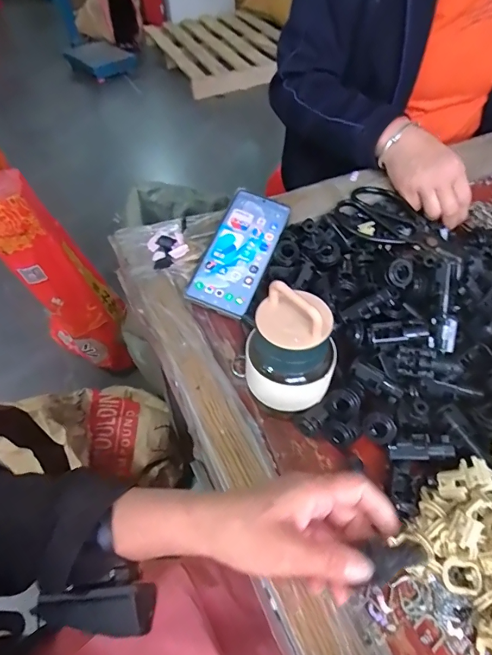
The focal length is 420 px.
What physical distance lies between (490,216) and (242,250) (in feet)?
1.166

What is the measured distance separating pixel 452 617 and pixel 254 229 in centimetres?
40.5

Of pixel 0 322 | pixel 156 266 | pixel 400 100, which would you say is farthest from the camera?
pixel 0 322

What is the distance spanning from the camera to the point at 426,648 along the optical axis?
28.8cm

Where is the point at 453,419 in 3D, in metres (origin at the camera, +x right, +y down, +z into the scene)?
(0.176, 0.078, 0.354)

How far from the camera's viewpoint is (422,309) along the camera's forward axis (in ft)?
1.377

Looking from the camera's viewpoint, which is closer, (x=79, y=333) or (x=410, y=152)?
(x=410, y=152)

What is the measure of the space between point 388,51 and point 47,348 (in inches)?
45.76

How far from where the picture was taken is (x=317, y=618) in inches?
11.23

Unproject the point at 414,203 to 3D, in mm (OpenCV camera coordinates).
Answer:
(215, -159, 532)

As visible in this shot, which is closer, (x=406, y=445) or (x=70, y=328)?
(x=406, y=445)

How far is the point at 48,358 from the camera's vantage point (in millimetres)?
1291

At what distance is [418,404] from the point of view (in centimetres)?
34.6

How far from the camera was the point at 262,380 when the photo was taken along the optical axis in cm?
36.9

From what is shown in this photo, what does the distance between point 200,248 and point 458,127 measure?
1.691 feet

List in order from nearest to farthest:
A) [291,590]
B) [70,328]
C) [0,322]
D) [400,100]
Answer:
[291,590] → [400,100] → [70,328] → [0,322]

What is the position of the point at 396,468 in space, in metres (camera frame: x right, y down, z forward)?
(0.125, 0.117, 0.347)

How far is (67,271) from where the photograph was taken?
0.851 m

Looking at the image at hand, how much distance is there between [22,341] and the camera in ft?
4.215

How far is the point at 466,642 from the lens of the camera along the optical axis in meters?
0.288

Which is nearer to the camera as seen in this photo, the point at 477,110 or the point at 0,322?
the point at 477,110

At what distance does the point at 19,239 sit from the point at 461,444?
74.0 centimetres

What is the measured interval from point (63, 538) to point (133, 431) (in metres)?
0.637
